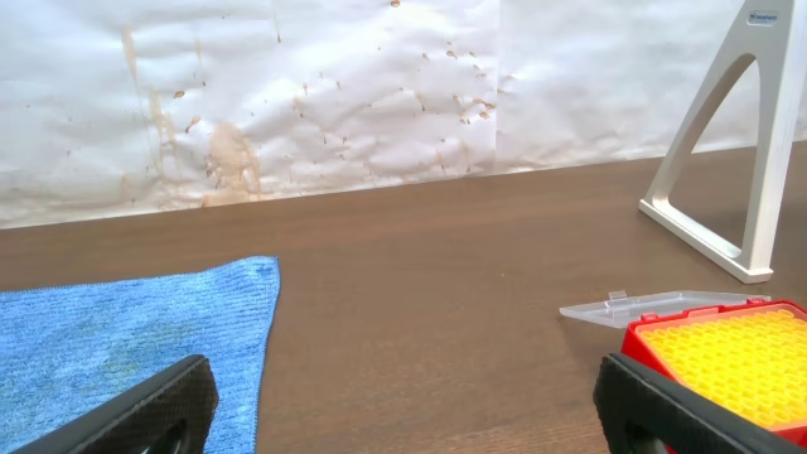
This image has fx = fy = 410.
remaining stroke from the gripper tips to the blue cloth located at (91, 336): 193 mm
sideways offset of the blue cloth from fingertips: left: 285 mm
